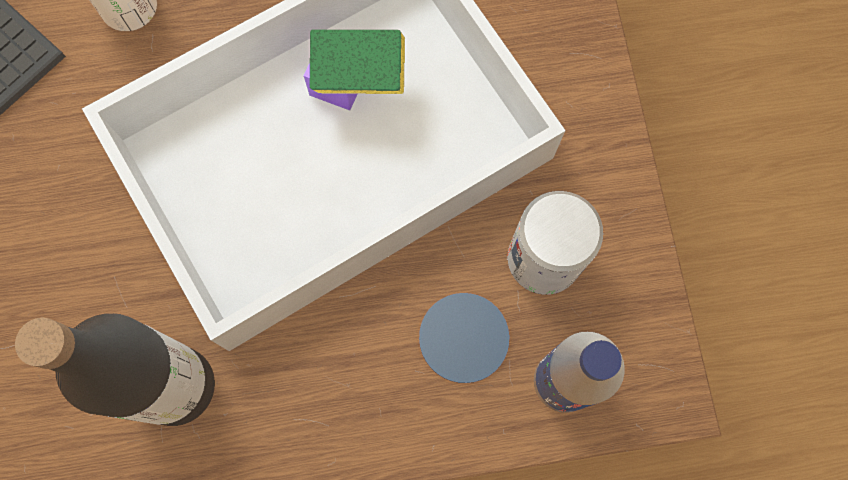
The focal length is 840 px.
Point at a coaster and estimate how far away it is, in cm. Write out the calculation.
Position in the image: (464, 338)
Endpoints: (419, 338), (508, 338)
Apparent size = 508 - 419 = 89 px
Actual size ≈ 8.7 cm
Depth = focal length * actual size / apparent size = 840 * 8.7 / 89 = 82.1 cm
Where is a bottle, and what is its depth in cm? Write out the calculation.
Position in the image: (579, 372)
Endpoints: (563, 342), (594, 404)
Apparent size = sqrt((594 - 563)^2 + (404 - 342)^2) = 69 px
Actual size ≈ 5.5 cm
Depth = focal length * actual size / apparent size = 840 * 5.5 / 69 = 67.0 cm
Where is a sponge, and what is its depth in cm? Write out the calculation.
Position in the image: (357, 61)
Endpoints: (310, 60), (404, 62)
Apparent size = sqrt((404 - 310)^2 + (62 - 60)^2) = 94 px
Actual size ≈ 9.0 cm
Depth = focal length * actual size / apparent size = 840 * 9.0 / 94 = 80.4 cm
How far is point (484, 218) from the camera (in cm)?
85.6
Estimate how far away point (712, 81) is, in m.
1.762
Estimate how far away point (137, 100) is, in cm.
82.3
